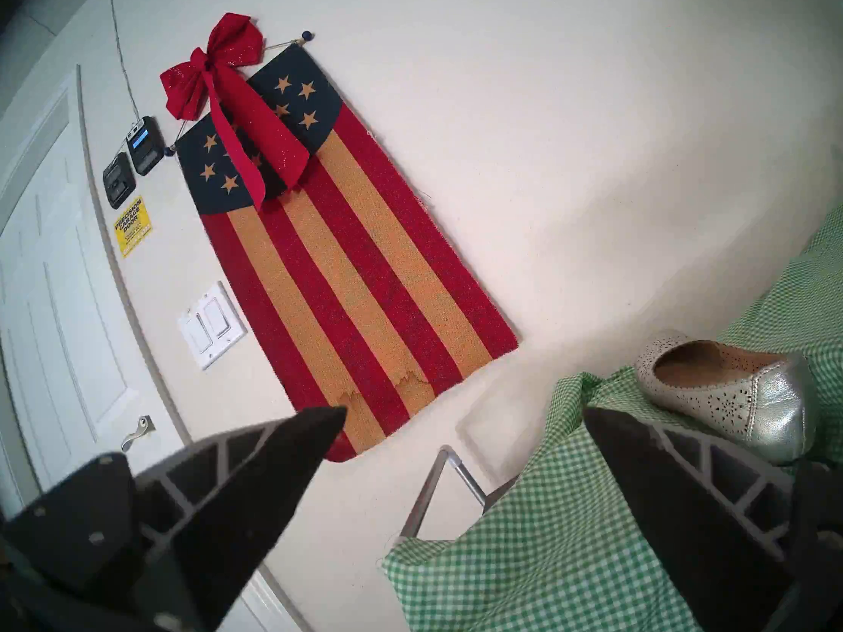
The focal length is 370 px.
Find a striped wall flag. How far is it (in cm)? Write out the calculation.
Location: (367, 313)
Edges: (242, 308), (411, 190)
Span in pixels = √((411 - 242)² + (308 - 190)²) = 206 px
Physical span ≈ 33.3 cm
Distance from the camera = focal length · physical span / span in pixels = 370 · 33.3 / 206 = 59.8 cm
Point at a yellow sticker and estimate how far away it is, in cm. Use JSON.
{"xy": [130, 227], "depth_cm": 65.5}
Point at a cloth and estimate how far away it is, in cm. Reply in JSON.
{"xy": [553, 596], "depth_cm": 17.9}
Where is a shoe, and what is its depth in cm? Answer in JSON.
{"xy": [756, 397], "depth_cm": 21.1}
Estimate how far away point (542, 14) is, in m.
0.578
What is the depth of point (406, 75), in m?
0.599
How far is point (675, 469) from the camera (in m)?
0.073
